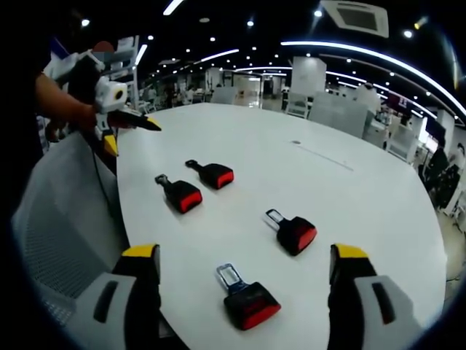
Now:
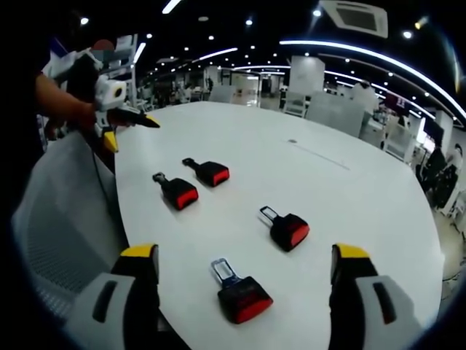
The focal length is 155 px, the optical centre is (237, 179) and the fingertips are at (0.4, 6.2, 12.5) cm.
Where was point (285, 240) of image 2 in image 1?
[292, 244]
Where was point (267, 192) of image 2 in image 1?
[271, 193]
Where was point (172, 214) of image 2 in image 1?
[175, 217]
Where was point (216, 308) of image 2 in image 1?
[222, 314]
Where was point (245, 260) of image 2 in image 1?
[251, 264]
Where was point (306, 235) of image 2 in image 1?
[313, 238]
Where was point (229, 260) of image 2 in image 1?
[235, 265]
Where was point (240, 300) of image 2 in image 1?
[247, 307]
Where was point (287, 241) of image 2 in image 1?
[294, 245]
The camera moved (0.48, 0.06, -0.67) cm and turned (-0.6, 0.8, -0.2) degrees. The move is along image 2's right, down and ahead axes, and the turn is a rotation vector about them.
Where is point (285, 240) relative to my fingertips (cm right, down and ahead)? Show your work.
Match in image 1: (292, 244)
Lens distortion: too large to triangulate
Depth by eye ≈ 19.6 cm
Right of the camera ≈ 6.6 cm
Down from the camera ≈ 8.5 cm
Offset = (right, down, depth) - fingertips = (6.6, 8.5, 19.6) - (0.4, 6.2, 12.5) = (6.2, 2.3, 7.1) cm
Between the fingers? no
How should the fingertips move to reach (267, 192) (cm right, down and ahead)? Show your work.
Match in image 1: (271, 193)
Lens distortion: small
Without the rotation = (271, 193) rotated by (0.6, -0.8, 0.2) degrees = (269, 191)
Parallax in x = 269 - 267 = 2 px, too small to triangulate
Depth by eye ≈ 31.4 cm
Right of the camera = (x - centre x) × depth / focal length = (267 - 237) × 31.4 / 155 = 6.1 cm
Down from the camera = (y - centre y) × depth / focal length = (192 - 179) × 31.4 / 155 = 2.6 cm
Offset = (right, down, depth) - fingertips = (6.1, 2.6, 31.4) - (0.4, 6.2, 12.5) = (5.7, -3.6, 18.9) cm
Between the fingers? no
